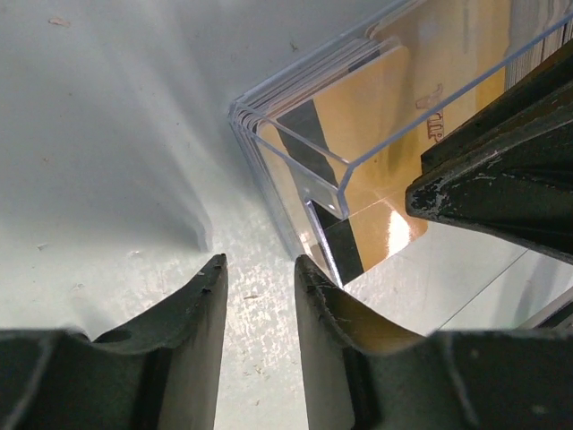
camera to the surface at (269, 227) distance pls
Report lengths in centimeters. 16.3 centimeters.
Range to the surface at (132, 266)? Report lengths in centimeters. 13.6 centimeters.
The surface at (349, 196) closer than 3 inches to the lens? No.
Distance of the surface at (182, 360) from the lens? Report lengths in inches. 2.6 inches.
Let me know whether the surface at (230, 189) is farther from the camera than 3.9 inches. Yes.
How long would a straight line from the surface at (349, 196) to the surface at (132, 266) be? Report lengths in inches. 3.3 inches.
